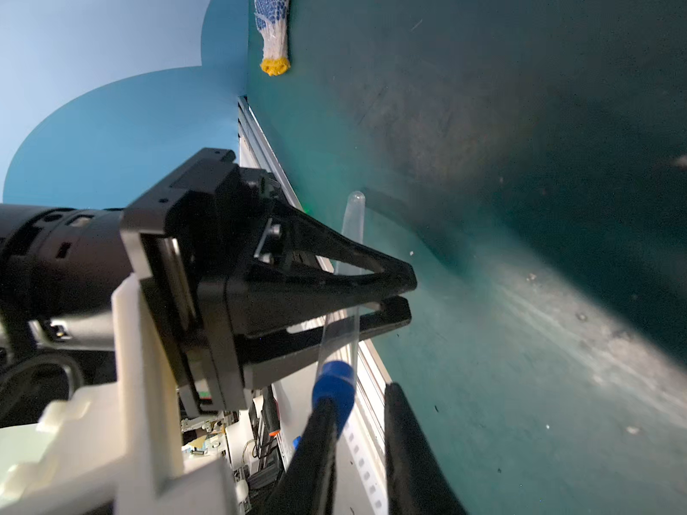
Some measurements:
To point the jaws dead-on at the blue stopper at x=334, y=379, how much should they move horizontally and vertically in the gripper's frame? (Unit: centimeters) Answer in a sentence.
Answer:
In the plane normal to the approach direction, the tool must move to align with the blue stopper at x=334, y=379 by 0.7 cm to the left and 0.8 cm up.
